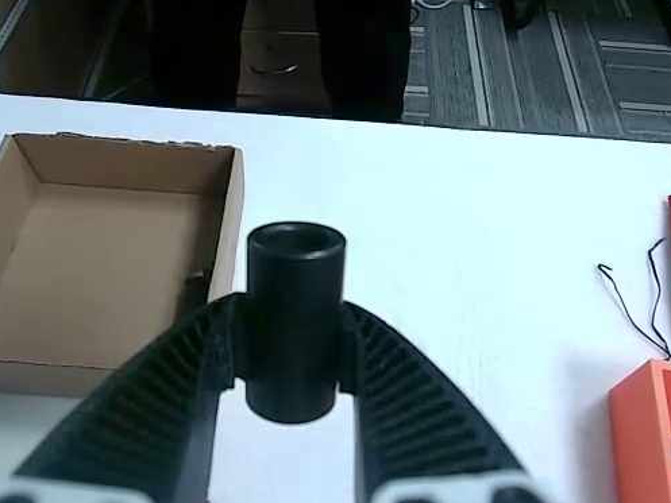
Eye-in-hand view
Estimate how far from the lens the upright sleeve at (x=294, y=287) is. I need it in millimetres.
129

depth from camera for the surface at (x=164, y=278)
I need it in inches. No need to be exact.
15

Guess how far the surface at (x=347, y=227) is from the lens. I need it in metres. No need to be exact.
0.41

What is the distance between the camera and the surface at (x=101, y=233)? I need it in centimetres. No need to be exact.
40

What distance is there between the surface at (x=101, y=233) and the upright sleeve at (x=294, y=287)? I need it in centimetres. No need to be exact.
30

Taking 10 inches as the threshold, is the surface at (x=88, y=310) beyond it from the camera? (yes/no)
yes

